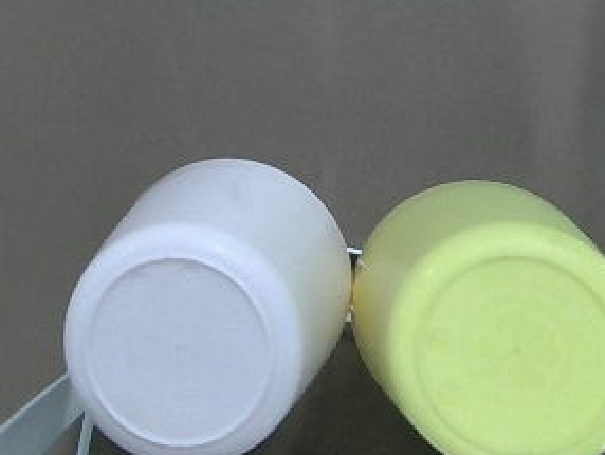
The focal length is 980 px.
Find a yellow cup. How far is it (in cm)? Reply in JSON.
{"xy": [496, 324], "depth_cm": 22.0}
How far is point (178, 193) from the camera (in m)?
0.261
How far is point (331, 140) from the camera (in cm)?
38.7
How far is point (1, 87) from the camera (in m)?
0.400
